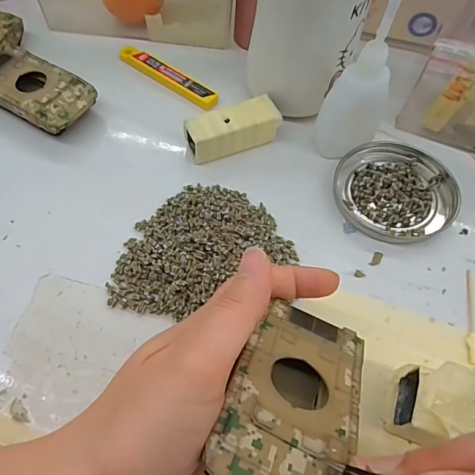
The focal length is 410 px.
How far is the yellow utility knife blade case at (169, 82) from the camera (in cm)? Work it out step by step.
Edge pixels: (121, 48), (215, 104)
True size ≈ 9.2 cm
Size in the image = √((215 - 121)² + (104 - 48)²) = 109 px
Depth = focal length × true size / size in the image = 410 × 9.2 / 109 = 34.6 cm
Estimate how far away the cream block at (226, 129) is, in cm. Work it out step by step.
Edge pixels: (187, 143), (281, 113)
True size ≈ 7.2 cm
Size in the image = √((281 - 187)² + (143 - 113)²) = 99 px
Depth = focal length × true size / size in the image = 410 × 7.2 / 99 = 29.8 cm
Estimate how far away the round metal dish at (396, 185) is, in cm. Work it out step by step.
Edge pixels: (332, 192), (460, 192)
True size ≈ 8.8 cm
Size in the image = 460 - 332 = 128 px
Depth = focal length × true size / size in the image = 410 × 8.8 / 128 = 28.2 cm
